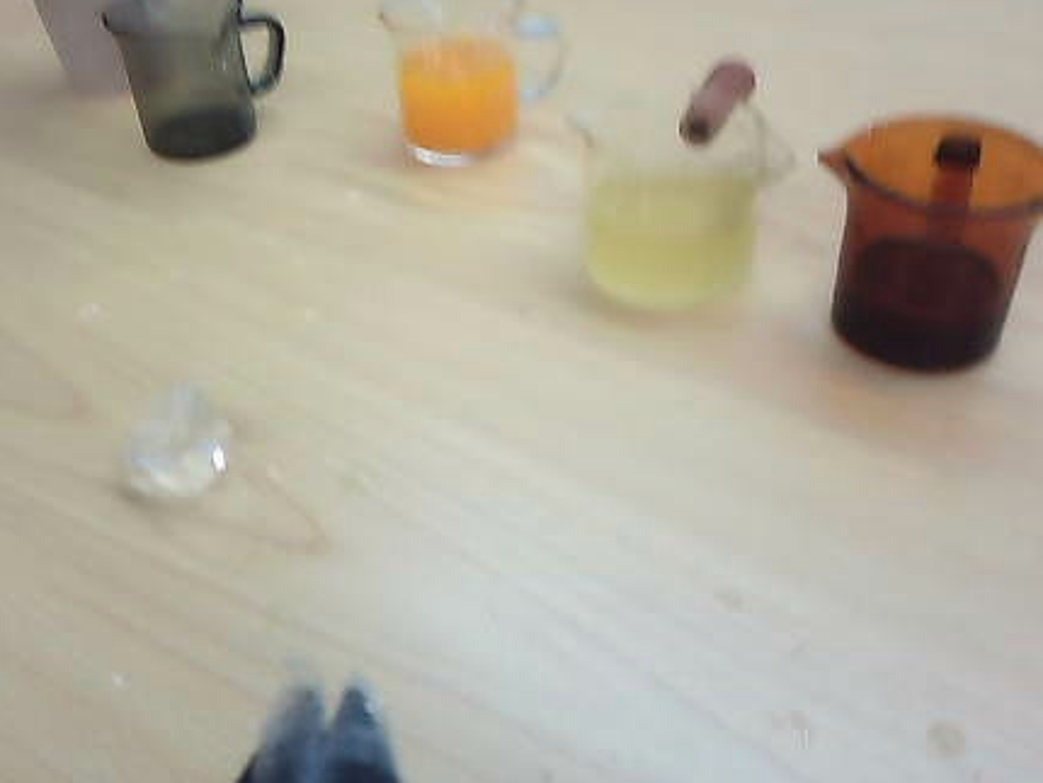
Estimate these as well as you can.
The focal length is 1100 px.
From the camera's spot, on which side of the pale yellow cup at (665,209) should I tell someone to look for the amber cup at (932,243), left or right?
Right
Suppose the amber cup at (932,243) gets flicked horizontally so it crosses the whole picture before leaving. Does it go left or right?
Left
